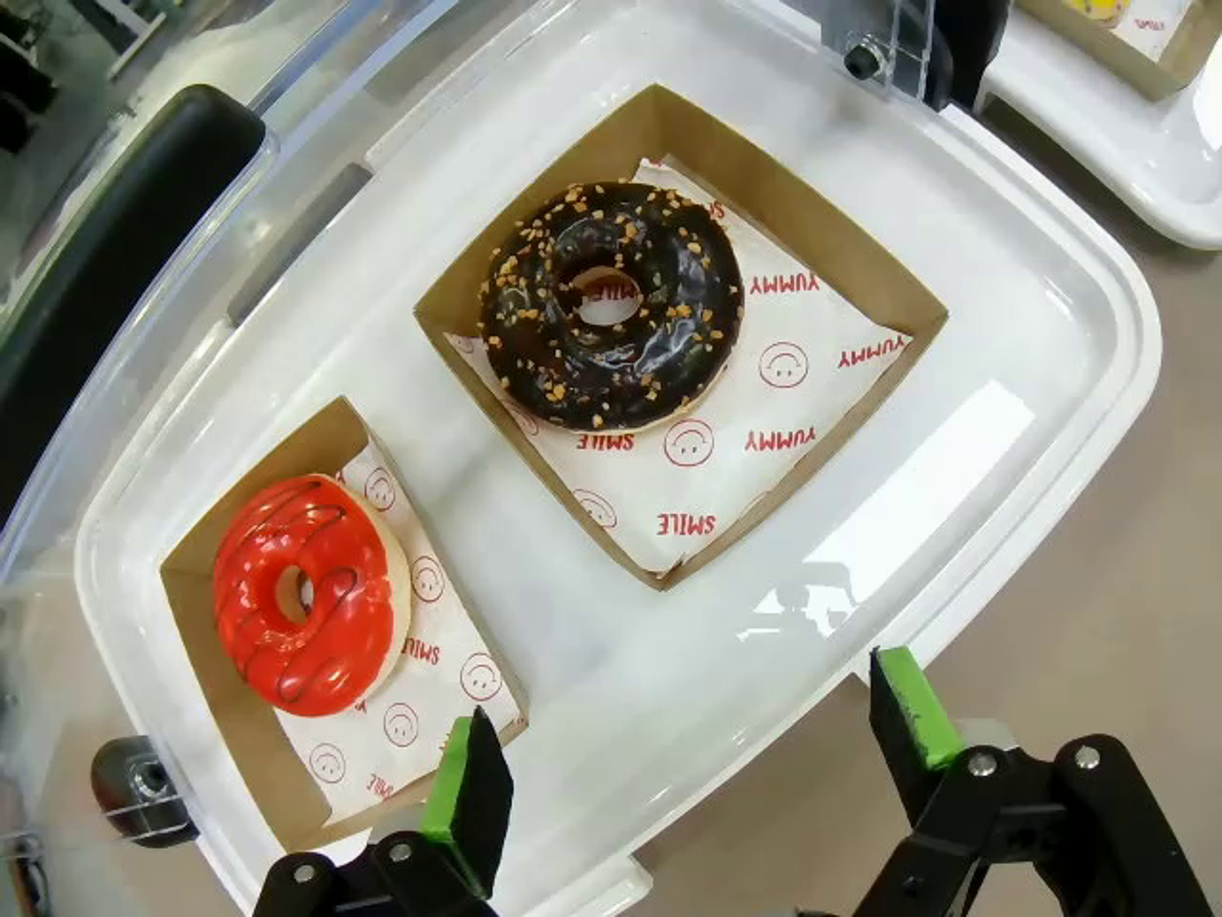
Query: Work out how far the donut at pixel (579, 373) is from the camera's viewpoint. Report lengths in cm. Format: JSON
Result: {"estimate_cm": 22.8}
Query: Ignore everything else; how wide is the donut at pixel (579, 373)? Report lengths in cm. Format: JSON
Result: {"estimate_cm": 9.1}
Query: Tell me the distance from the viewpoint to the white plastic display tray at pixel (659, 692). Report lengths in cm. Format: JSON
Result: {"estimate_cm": 23.7}
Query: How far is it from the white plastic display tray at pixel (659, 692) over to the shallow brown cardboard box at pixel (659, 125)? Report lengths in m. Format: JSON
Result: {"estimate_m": 0.217}
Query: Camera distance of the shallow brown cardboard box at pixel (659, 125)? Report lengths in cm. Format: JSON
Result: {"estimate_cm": 25.2}
